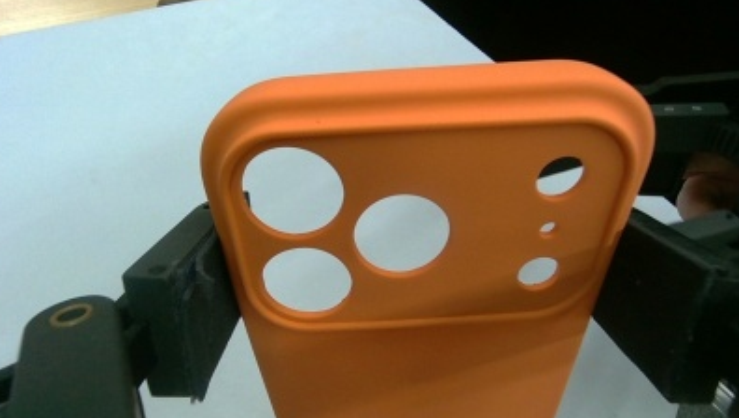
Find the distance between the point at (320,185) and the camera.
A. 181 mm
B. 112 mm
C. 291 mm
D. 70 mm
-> C
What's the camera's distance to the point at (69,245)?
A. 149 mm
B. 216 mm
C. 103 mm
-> B
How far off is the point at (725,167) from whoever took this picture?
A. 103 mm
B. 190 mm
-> B
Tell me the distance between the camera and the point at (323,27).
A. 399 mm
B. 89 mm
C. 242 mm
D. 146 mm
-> A
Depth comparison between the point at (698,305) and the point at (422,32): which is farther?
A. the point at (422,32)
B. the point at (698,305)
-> A
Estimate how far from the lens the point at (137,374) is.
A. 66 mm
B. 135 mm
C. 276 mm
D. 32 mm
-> A
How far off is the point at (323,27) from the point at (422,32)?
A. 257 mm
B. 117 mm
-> B
